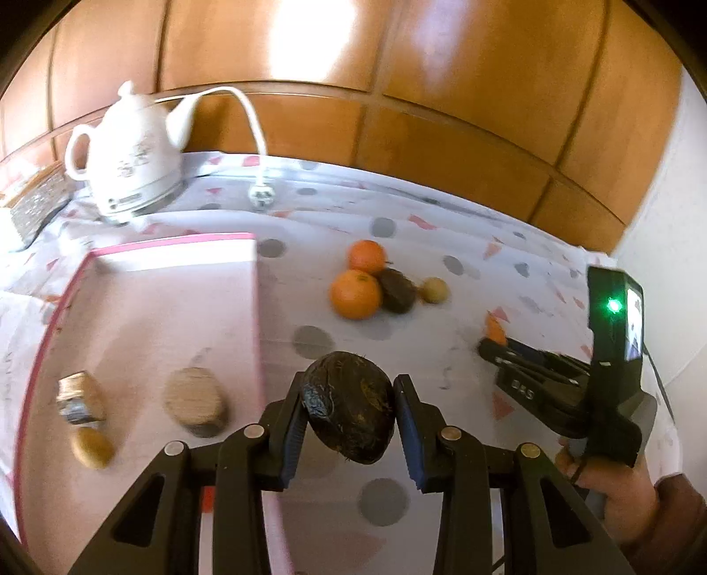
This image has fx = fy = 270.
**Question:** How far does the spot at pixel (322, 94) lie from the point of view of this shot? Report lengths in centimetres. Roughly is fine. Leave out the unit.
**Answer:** 32

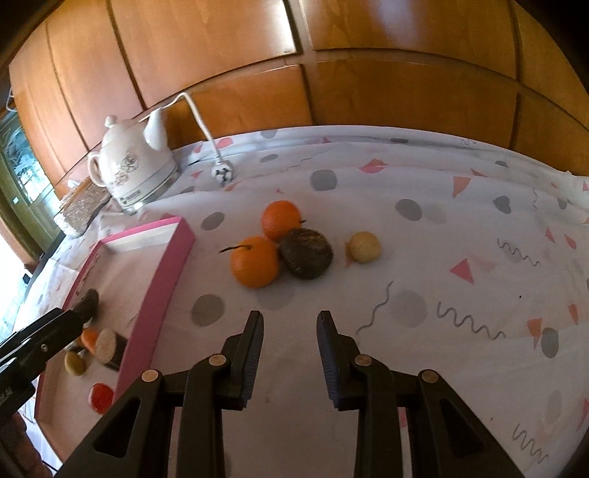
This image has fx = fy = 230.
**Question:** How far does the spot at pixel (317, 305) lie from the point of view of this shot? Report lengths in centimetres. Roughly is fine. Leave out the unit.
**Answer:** 16

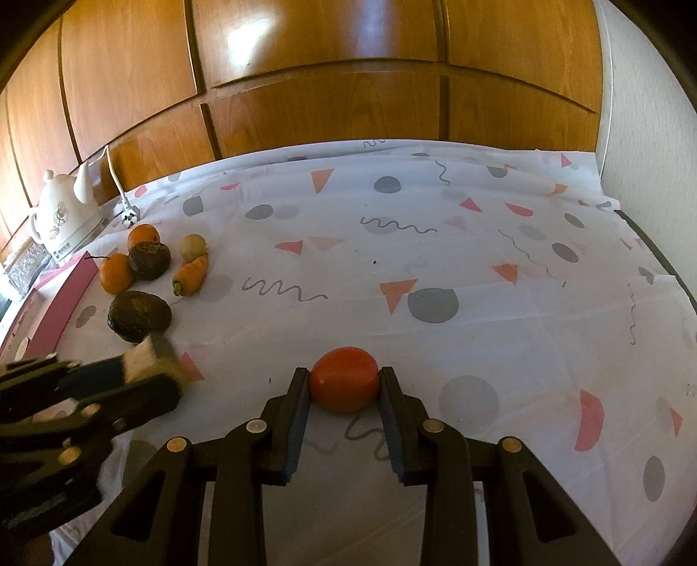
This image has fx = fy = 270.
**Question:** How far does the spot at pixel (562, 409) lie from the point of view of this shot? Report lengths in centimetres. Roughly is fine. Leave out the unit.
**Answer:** 9

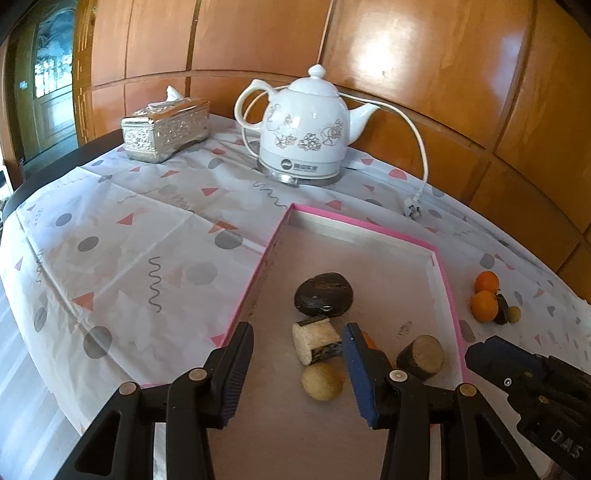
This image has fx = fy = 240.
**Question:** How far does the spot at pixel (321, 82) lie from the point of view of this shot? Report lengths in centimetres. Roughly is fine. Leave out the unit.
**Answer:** 32

